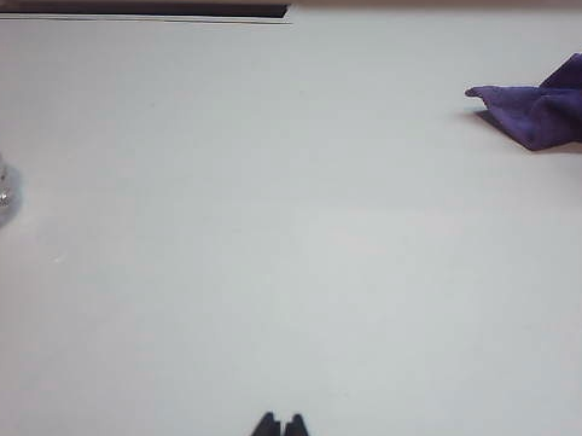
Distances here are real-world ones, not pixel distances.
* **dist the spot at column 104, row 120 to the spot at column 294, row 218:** 206 millimetres
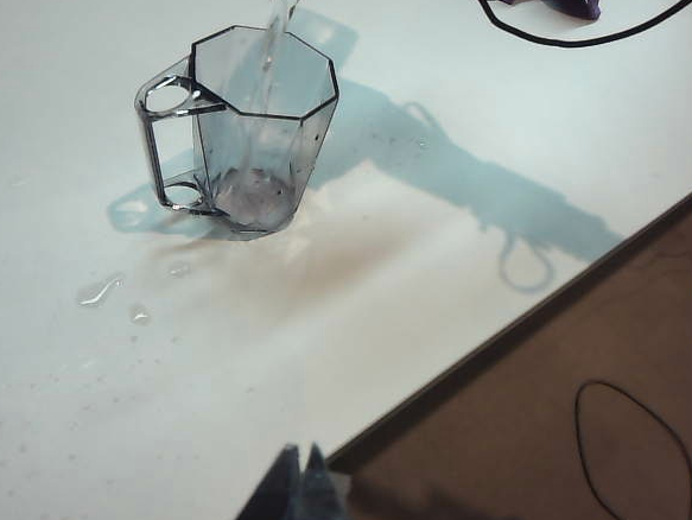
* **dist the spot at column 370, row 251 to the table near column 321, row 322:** 68 millimetres
